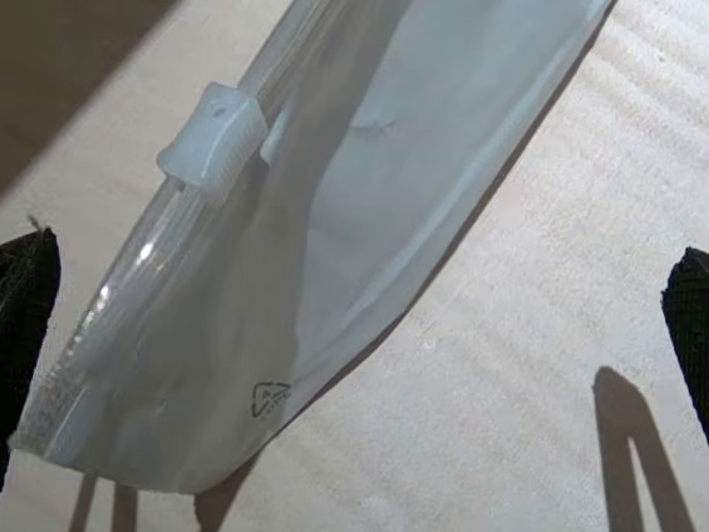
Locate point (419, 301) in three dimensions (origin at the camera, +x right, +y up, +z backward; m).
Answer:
(0.014, -0.008, -0.178)

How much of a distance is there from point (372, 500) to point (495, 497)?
0.080 feet

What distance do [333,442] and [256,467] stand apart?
0.017m

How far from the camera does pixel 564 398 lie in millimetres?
170

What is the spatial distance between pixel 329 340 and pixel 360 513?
3.5 cm

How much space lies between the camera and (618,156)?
188mm

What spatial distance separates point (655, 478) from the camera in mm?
164

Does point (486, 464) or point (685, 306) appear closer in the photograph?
point (685, 306)

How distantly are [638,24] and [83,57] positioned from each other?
13.8 centimetres

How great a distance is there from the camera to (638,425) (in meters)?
0.167

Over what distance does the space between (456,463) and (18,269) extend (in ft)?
0.324

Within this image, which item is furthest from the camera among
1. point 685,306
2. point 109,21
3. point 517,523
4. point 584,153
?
point 109,21

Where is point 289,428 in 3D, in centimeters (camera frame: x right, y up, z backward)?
(-1.4, -3.4, -16.9)

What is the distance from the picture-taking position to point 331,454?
167mm

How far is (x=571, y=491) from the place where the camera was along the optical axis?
6.41 inches

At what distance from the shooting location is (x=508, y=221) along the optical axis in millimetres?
184

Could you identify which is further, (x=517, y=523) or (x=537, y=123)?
(x=537, y=123)

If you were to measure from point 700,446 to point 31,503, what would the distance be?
0.451 feet

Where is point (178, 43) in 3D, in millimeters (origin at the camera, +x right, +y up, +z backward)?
(-45, 57, -207)

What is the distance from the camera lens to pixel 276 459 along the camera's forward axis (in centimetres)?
16.7

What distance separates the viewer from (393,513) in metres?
0.162

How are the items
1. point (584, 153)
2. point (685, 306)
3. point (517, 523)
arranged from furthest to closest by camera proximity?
1. point (584, 153)
2. point (517, 523)
3. point (685, 306)

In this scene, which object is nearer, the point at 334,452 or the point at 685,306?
the point at 685,306
